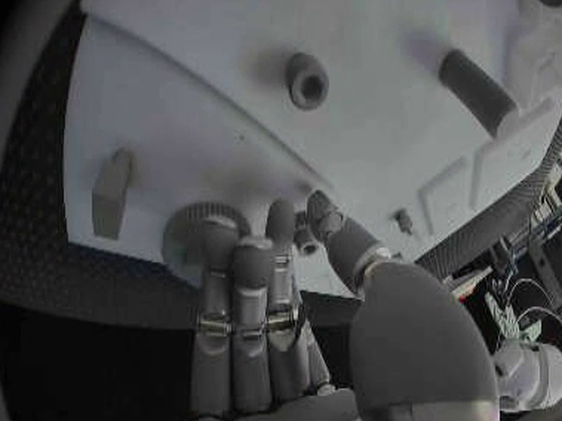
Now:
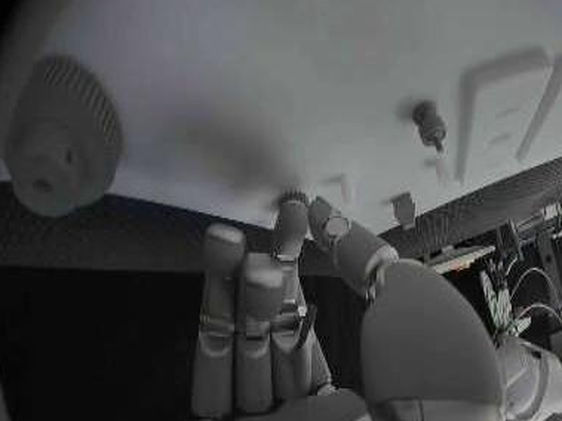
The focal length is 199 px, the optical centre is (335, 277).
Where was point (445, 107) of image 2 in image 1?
[412, 205]
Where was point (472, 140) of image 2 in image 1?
[432, 214]
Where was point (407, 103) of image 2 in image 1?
[391, 212]
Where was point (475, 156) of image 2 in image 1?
[438, 220]
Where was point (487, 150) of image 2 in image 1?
[445, 214]
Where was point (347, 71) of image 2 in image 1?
[361, 210]
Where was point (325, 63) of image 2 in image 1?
[352, 209]
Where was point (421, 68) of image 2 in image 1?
[396, 197]
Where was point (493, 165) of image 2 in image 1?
[454, 219]
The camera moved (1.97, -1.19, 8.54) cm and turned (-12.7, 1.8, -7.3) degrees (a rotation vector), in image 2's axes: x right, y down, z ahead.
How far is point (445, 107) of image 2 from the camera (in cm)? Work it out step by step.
Match in image 1: (412, 205)
Lens distortion: too large to triangulate
Depth by eye ≈ 8.3 cm
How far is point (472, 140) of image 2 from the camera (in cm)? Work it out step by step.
Match in image 1: (432, 214)
Lens distortion: too large to triangulate
Depth by eye ≈ 9.9 cm
